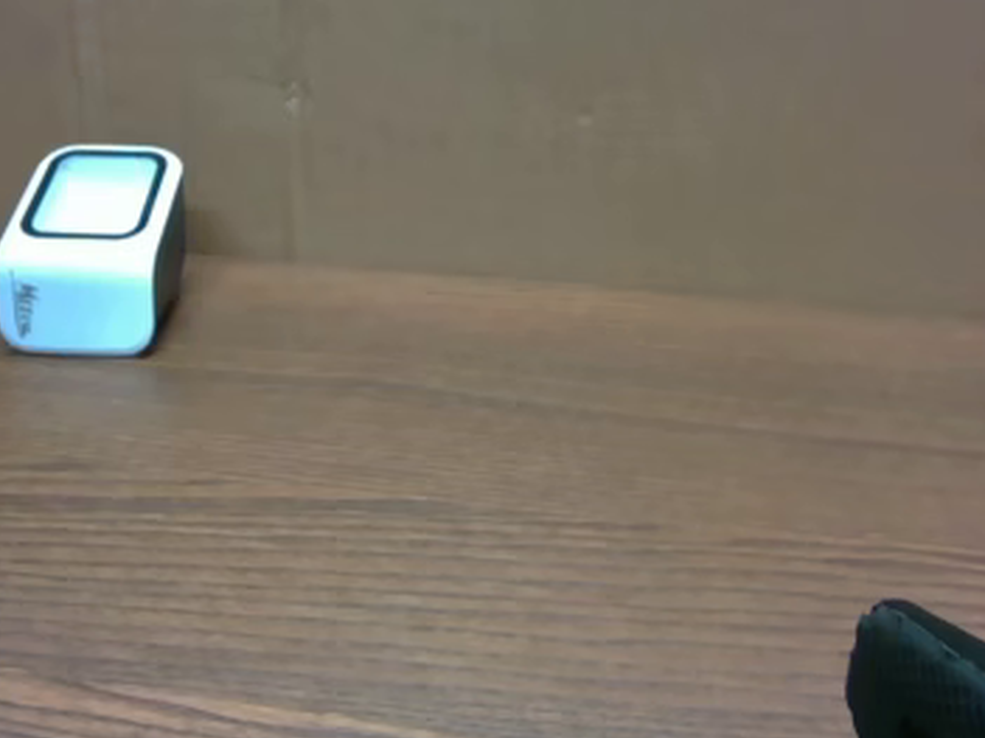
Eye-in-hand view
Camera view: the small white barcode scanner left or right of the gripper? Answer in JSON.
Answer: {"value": "left"}
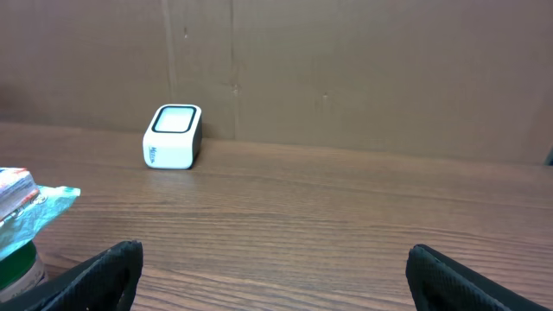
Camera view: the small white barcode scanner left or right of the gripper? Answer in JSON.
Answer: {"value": "left"}
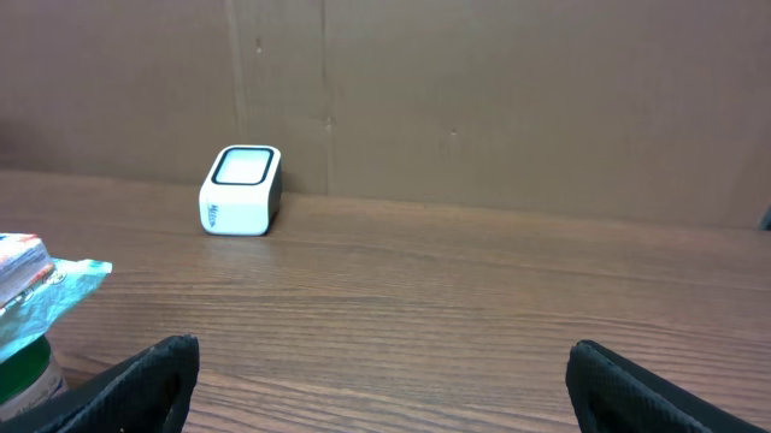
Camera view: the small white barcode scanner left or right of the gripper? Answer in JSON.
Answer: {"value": "left"}
